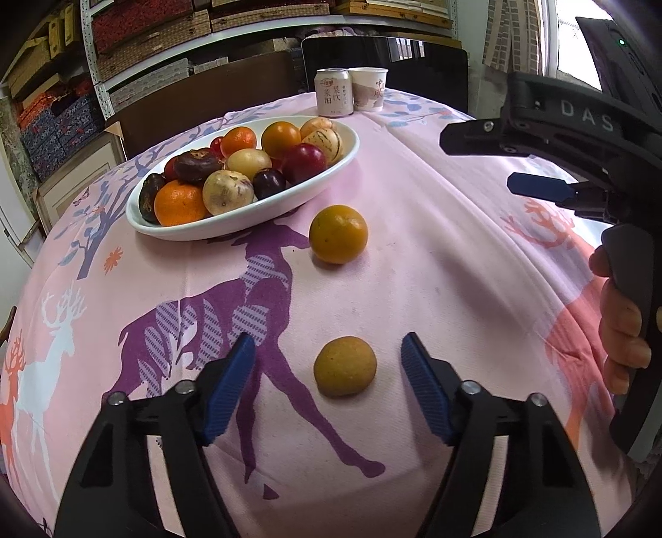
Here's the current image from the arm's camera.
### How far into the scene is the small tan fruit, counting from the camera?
Approximately 10.4 centimetres.

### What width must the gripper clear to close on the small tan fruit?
Somewhere near 2.9 centimetres.

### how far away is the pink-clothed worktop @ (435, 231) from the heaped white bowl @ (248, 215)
roughly 13.6 centimetres

